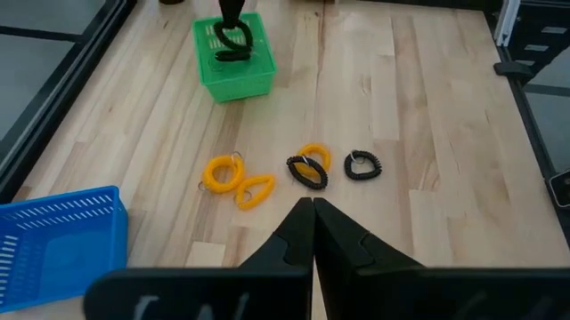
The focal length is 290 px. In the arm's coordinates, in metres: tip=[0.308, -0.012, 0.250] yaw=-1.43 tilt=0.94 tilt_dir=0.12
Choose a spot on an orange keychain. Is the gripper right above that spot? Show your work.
Orange keychain: pixel (313, 148)
Where the gripper would land: (293, 307)
Error right in the image ≈ 0.033 m
Error up in the image ≈ 0.208 m
Image right, in the arm's axes = (cos(yaw), sin(yaw)) = (cos(-1.43), sin(-1.43)) = (0.140, -0.990)
Image up, in the arm's axes = (-sin(yaw), cos(yaw)) = (0.990, 0.140)
Move = error right × image right + error up × image up = 0.033 × (0.140, -0.990) + 0.208 × (0.990, 0.140) = (0.211, -0.004) m
New position = tip + move = (0.308, -0.012) + (0.211, -0.004) = (0.519, -0.016) m
Distance to move = √(0.211² + (-0.004)²) = 0.211 m
Lined up (within 0.02 m)? 0.211 ≥ 0.02, so no
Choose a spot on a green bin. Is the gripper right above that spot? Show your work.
Green bin: pixel (234, 80)
Where the gripper would land: (293, 307)
Error right in the image ≈ -0.084 m
Error up in the image ≈ 0.292 m
Image right, in the arm's axes = (cos(yaw), sin(yaw)) = (cos(-1.43), sin(-1.43)) = (0.140, -0.990)
Image up, in the arm's axes = (-sin(yaw), cos(yaw)) = (0.990, 0.140)
Move = error right × image right + error up × image up = -0.084 × (0.140, -0.990) + 0.292 × (0.990, 0.140) = (0.277, 0.124) m
New position = tip + move = (0.308, -0.012) + (0.277, 0.124) = (0.585, 0.112) m
Distance to move = √(0.277² + 0.124²) = 0.303 m
Lined up (within 0.02 m)? 0.303 ≥ 0.02, so no
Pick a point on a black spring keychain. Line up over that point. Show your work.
Black spring keychain: pixel (365, 155)
Where the gripper would land: (293, 307)
Error right in the image ≈ 0.107 m
Error up in the image ≈ 0.197 m
Image right, in the arm's axes = (cos(yaw), sin(yaw)) = (cos(-1.43), sin(-1.43)) = (0.140, -0.990)
Image up, in the arm's axes = (-sin(yaw), cos(yaw)) = (0.990, 0.140)
Move = error right × image right + error up × image up = 0.107 × (0.140, -0.990) + 0.197 × (0.990, 0.140) = (0.210, -0.078) m
New position = tip + move = (0.308, -0.012) + (0.210, -0.078) = (0.518, -0.090) m
Distance to move = √(0.210² + (-0.078)²) = 0.224 m
Lined up before moving (within 0.02 m)? 0.224 ≥ 0.02, so no
